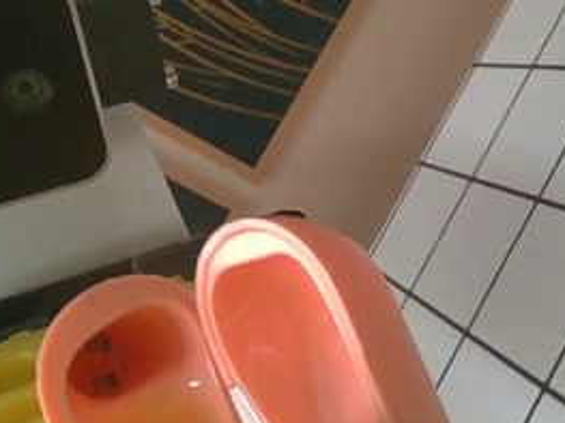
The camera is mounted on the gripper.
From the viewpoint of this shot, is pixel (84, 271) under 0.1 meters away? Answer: no
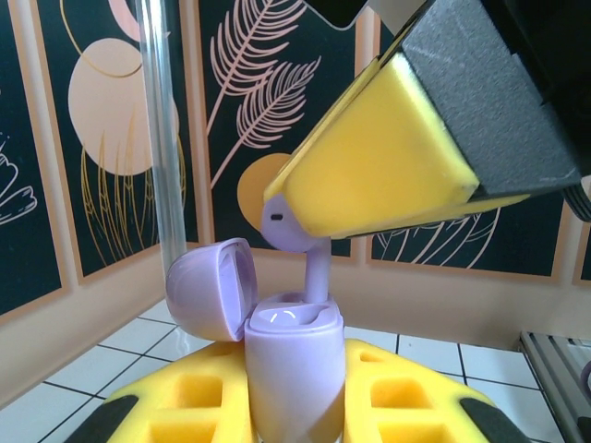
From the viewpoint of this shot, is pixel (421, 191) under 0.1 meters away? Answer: yes
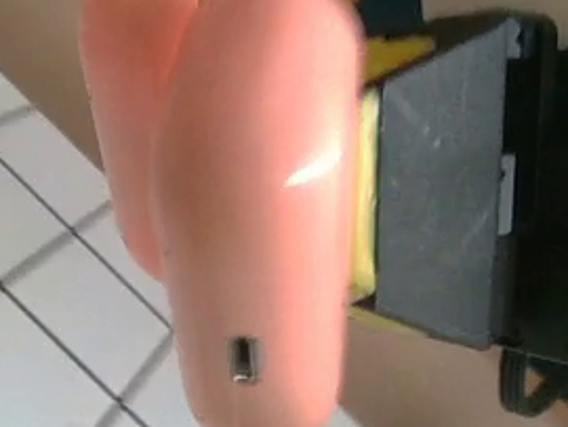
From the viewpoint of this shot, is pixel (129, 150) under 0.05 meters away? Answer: no
